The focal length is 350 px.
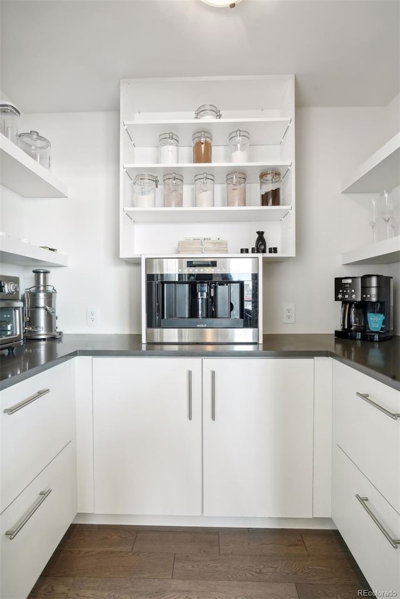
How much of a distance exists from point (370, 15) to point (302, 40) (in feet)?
0.90

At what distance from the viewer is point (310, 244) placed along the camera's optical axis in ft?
6.84

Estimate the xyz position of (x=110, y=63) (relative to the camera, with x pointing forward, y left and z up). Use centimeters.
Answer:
(170, 44, 116)

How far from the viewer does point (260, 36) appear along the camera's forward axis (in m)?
1.54

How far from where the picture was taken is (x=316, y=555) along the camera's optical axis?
1.42 meters

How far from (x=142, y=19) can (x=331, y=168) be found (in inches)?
49.7

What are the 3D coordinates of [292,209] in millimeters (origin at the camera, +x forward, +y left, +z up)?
(1813, -480, 471)

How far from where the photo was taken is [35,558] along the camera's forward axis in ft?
3.82

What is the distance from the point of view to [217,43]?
1.58m

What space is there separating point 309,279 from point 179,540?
1.50m

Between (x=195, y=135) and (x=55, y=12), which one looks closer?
(x=55, y=12)

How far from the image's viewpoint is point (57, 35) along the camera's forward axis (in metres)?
1.53

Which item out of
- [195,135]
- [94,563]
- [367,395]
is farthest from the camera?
[195,135]

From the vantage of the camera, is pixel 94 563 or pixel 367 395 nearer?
pixel 367 395

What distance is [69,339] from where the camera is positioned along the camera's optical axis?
6.10 ft

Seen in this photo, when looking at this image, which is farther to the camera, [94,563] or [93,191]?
[93,191]

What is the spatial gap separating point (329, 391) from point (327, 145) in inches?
57.4

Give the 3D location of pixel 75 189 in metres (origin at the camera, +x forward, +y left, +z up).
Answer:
(2.14, 0.77, 0.68)

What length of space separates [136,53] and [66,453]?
5.98 feet

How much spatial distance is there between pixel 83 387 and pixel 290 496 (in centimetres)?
101

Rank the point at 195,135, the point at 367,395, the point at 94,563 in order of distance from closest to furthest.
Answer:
the point at 367,395 → the point at 94,563 → the point at 195,135

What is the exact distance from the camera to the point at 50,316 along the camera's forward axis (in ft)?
6.17

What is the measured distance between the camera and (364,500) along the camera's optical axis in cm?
116
